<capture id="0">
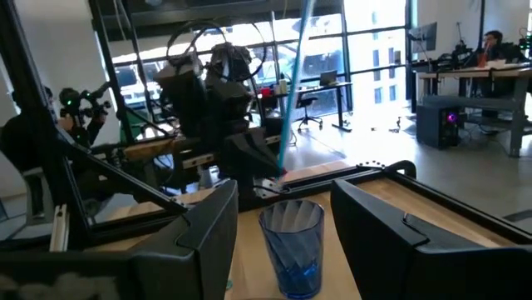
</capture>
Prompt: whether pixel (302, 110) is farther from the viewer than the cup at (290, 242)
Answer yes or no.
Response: Yes.

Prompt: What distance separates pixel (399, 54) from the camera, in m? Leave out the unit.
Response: 4.72

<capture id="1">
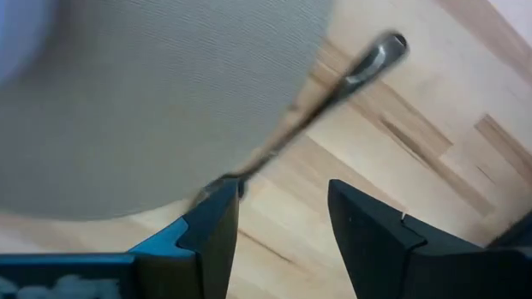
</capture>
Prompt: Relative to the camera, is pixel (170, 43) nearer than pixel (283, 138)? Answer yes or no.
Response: Yes.

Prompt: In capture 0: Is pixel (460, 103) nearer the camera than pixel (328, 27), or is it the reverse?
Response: pixel (460, 103)

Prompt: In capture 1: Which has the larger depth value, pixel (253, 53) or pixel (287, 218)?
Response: pixel (287, 218)

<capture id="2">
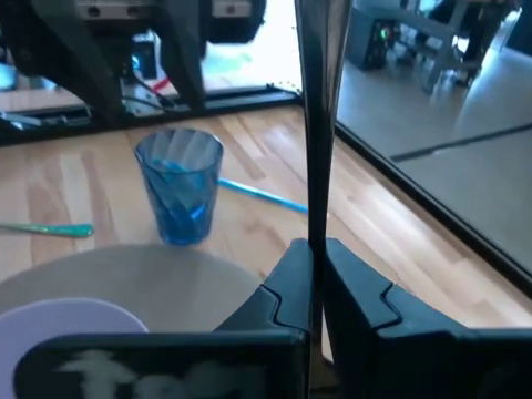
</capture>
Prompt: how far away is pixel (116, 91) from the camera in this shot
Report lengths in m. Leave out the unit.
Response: 0.16

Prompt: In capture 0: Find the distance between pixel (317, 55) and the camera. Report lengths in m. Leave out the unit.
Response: 4.53

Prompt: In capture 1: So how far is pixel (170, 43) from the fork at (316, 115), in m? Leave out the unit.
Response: 0.10

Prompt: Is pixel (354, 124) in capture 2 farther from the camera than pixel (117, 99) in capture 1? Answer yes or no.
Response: Yes.

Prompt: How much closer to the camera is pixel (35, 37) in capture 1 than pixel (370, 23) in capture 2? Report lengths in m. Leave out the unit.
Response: 2.92

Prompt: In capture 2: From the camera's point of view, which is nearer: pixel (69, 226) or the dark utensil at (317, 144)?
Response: dark utensil at (317, 144)

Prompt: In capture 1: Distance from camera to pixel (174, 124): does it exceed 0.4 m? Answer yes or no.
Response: No.

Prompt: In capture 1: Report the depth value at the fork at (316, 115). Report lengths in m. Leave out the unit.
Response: 0.19

